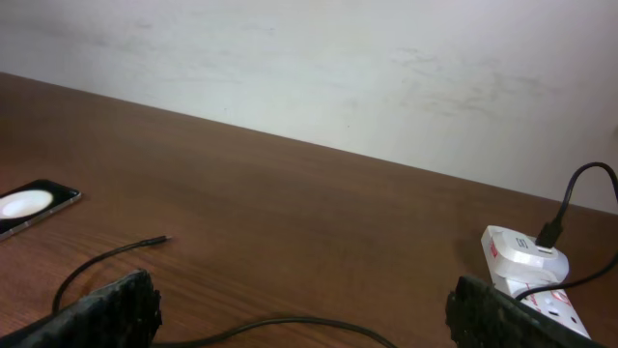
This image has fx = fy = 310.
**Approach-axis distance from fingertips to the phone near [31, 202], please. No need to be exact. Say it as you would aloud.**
Twenty-five centimetres.

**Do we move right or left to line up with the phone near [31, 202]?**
Left.

